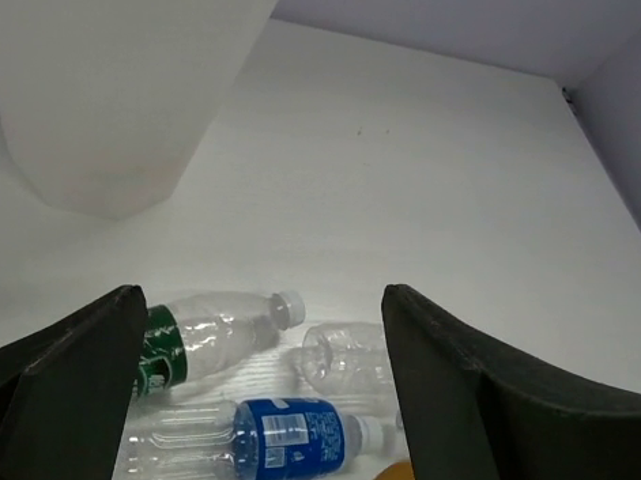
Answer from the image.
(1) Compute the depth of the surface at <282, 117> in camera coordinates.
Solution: It's roughly 62.8 centimeters from the lens.
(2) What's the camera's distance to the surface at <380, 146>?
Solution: I'd estimate 67.5 centimeters.
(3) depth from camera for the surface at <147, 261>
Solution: Approximately 46.3 centimeters.
